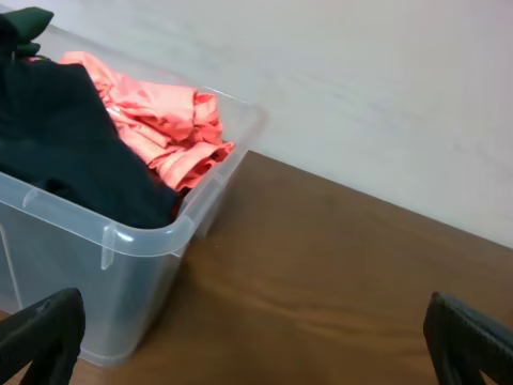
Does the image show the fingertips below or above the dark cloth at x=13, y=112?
The fingertips appear below the dark cloth at x=13, y=112 in the image.
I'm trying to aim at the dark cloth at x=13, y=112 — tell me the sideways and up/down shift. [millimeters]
The move is 169 millimetres left and 21 millimetres up.
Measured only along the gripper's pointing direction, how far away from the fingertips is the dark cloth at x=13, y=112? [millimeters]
I'd say 169 millimetres.
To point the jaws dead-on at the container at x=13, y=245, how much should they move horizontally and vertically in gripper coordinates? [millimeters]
To center the container at x=13, y=245 on the tool axis, the gripper moves 137 millimetres left and 38 millimetres down.
